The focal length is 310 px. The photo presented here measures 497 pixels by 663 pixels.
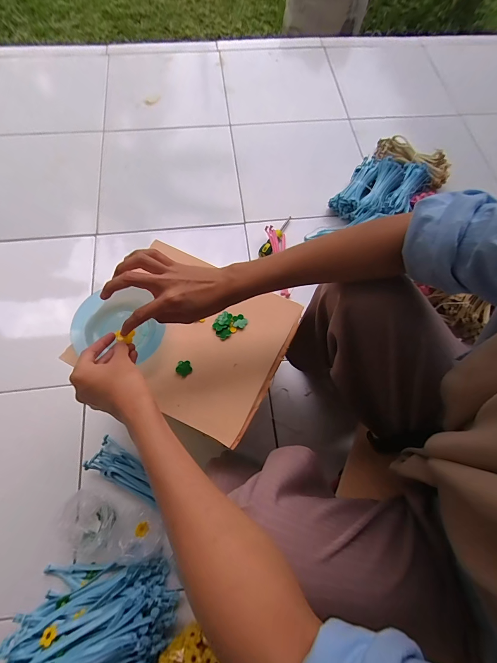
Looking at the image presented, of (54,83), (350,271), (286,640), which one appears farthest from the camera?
(54,83)

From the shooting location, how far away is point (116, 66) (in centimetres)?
108.4

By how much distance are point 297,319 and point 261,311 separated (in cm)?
5.5

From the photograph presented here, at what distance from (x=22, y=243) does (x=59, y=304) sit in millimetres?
169

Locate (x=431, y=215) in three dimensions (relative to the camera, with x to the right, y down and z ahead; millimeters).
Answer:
(165, -105, 277)

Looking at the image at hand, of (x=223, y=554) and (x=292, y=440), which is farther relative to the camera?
(x=292, y=440)

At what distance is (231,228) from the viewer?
2.733 ft

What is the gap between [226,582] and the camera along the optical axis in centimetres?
19.2

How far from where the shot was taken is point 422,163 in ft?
2.746

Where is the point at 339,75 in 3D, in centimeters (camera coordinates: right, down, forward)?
(33.5, -94.2, 113.0)

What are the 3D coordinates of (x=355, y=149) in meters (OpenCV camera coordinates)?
(0.359, -0.610, 1.026)

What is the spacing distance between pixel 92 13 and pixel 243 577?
7.266 feet

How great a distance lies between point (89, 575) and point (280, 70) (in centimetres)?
153.5

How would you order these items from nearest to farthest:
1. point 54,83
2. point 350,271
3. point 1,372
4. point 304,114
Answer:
point 350,271 < point 1,372 < point 54,83 < point 304,114

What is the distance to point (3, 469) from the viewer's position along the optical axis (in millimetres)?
616

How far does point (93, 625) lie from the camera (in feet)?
1.498

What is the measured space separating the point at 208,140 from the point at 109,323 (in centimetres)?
89.2

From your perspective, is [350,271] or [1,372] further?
[1,372]

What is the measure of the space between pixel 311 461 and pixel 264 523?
11.3 centimetres

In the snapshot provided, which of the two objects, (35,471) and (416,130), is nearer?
(35,471)

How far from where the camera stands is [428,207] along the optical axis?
28.0 cm

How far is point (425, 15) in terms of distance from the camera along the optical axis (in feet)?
5.029

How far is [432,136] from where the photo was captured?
1.054m
